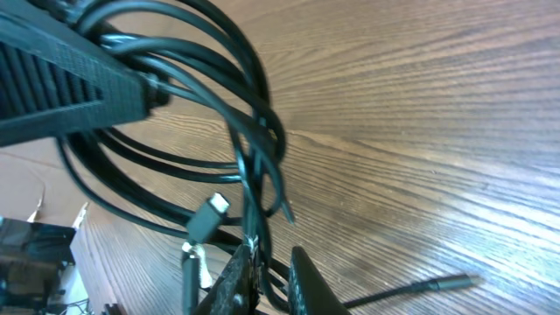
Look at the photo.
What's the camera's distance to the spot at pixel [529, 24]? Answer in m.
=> 0.225 m
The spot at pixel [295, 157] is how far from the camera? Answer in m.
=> 0.342 m
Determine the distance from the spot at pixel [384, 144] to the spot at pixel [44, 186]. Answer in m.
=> 0.845 m
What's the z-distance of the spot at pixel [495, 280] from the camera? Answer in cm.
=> 18.7 cm
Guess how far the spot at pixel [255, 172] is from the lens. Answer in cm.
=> 11.0 cm
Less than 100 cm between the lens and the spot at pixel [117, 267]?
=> yes
